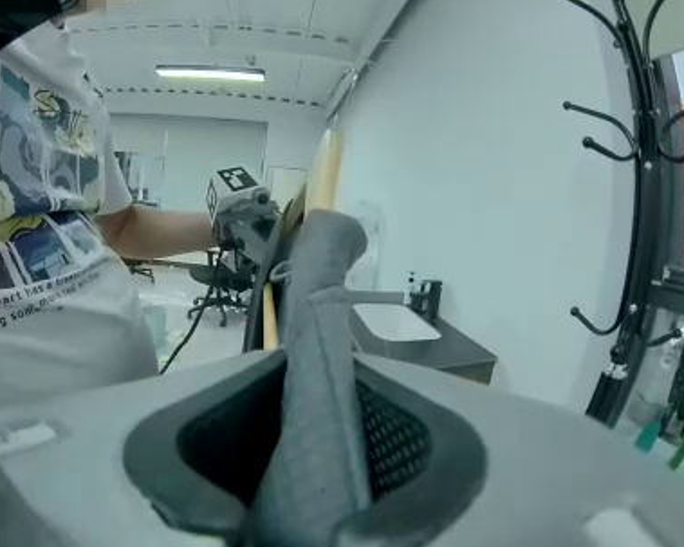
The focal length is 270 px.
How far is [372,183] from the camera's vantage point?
229.9cm

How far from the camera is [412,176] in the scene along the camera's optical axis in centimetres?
162.4

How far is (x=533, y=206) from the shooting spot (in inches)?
31.85

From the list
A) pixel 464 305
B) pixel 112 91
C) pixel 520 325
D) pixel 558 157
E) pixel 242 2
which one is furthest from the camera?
pixel 112 91

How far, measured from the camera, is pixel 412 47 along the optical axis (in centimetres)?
150.1

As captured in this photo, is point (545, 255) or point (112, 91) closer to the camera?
point (545, 255)

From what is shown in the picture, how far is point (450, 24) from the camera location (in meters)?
1.076

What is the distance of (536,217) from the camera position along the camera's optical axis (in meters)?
0.799

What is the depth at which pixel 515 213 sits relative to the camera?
89.1 centimetres

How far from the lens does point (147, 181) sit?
3598mm

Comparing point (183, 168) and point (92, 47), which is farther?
point (183, 168)

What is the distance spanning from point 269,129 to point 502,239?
12.806ft

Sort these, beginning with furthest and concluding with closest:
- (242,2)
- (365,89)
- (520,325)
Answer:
(365,89) > (242,2) > (520,325)

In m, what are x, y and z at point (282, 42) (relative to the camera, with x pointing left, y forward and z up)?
(0.554, 2.006, 2.233)

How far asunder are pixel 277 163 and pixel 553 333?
402.9cm

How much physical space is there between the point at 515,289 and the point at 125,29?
387.8 centimetres

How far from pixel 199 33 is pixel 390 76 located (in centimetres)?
198.3

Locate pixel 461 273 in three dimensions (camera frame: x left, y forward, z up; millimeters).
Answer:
(-532, 1196, -13)

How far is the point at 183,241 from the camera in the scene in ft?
1.347

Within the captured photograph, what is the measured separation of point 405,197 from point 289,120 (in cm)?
304.2

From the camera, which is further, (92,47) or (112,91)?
(112,91)

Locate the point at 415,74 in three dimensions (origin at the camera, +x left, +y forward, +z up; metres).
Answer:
(-0.534, 1.497, 1.300)

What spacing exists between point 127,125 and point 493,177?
5154 mm
